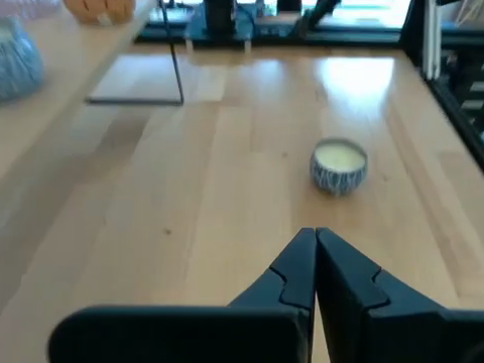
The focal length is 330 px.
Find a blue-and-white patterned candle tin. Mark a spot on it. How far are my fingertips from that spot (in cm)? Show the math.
Where the fingertips would meet: at (312, 242), depth ≈ 11.0 cm
Blue-and-white patterned candle tin: at (338, 157), depth ≈ 35.7 cm
Ahead = object depth - fingertip depth = 35.7 - 11.0 = 24.7 cm
Right of the fingertips ≈ 5.1 cm
Down from the fingertips ≈ -4.9 cm
Distance = √(ahead² + right² + down²) = √(24.7² + 5.1² + (-4.9)²) = 25.7 cm
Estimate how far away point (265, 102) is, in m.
0.483
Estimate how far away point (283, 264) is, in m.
0.077
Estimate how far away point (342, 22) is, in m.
0.660
